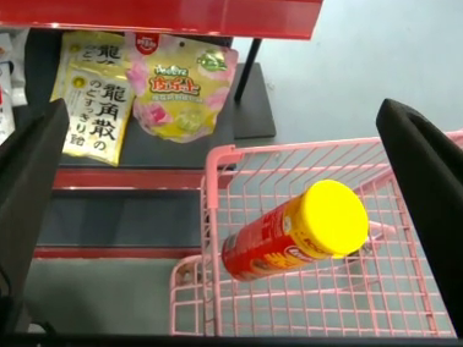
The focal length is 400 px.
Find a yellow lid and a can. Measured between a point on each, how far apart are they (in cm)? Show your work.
Yellow lid: at (333, 216), depth ≈ 36.7 cm
Can: at (311, 230), depth ≈ 35.7 cm
Difference across the image ≈ 2.5 cm
Depth difference = 36.7 − 35.7 = 1.0 cm
Total distance = √(difference across the image² + depth difference²) = √(2.5² + 1.0²) = 2.7 cm
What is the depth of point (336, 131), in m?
1.44
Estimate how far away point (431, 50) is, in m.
1.66
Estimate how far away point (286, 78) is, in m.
1.53
